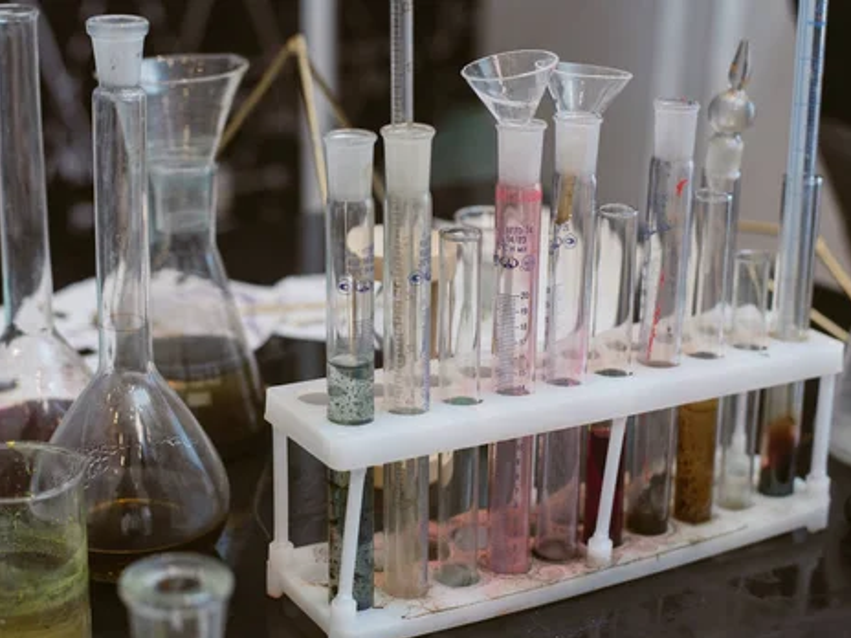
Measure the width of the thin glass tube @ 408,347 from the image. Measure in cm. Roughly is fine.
2

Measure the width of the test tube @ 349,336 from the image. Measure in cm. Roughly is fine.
2

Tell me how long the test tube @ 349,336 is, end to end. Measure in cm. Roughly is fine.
19

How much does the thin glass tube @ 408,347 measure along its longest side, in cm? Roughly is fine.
19

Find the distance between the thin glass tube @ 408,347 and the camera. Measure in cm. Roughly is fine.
86

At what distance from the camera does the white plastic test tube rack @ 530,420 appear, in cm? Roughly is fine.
87

